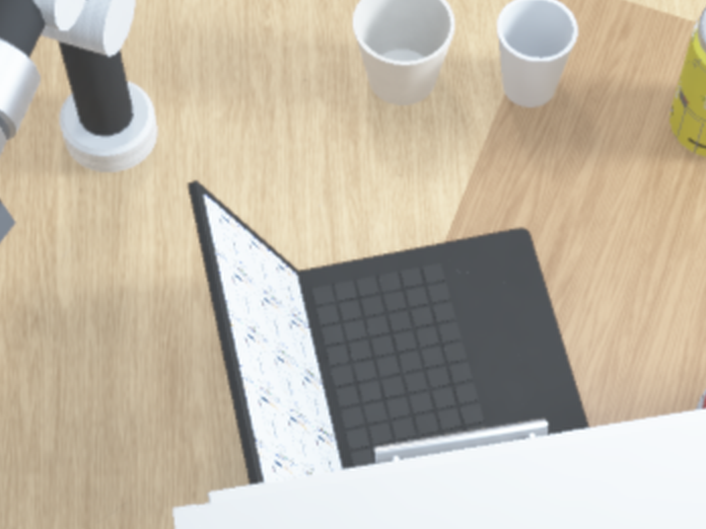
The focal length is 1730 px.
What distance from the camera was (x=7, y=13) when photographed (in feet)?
4.07

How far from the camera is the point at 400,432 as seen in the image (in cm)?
139.3

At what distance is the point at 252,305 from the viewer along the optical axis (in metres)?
1.32

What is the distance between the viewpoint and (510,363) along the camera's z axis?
1422 mm

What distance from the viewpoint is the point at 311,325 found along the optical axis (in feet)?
4.73

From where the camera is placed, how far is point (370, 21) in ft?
5.04

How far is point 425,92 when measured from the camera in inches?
60.89

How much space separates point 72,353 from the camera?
1.44m

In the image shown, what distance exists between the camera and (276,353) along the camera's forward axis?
4.360ft
